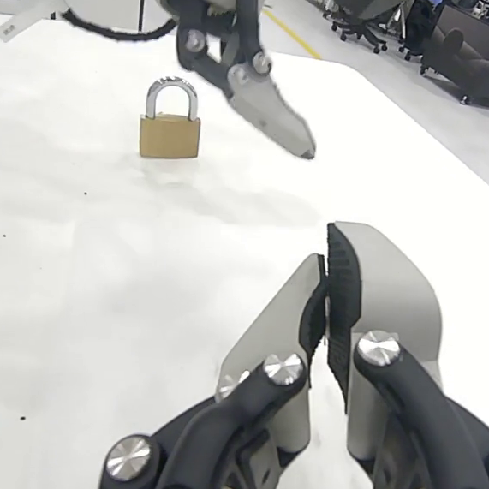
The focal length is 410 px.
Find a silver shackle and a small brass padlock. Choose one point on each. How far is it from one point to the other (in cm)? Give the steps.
Silver shackle: pixel (168, 81), depth ≈ 30.5 cm
Small brass padlock: pixel (163, 134), depth ≈ 32.0 cm
Offset across the image ≈ 3.7 cm
Depth offset = 32.0 − 30.5 = 1.5 cm
Total distance = √(offset across the image² + depth offset²) = √(3.7² + 1.5²) = 4.0 cm
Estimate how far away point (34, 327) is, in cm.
18.9
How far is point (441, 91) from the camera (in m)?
3.911
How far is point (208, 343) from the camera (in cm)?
20.6
